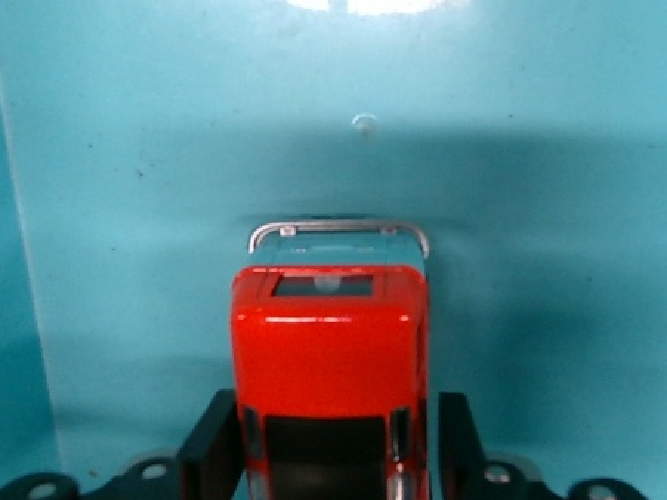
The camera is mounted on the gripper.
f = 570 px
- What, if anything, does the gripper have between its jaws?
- A red toy vehicle
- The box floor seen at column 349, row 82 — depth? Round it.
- roughly 16 cm
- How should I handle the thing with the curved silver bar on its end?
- Hold it gently by the sides of its body and avoid pulling on the thin silver bar.
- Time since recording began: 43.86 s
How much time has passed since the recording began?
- 43.86 seconds have passed since the recording began.
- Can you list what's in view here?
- Red toy vehicle, black gripper jaws, light blue surface and side wall
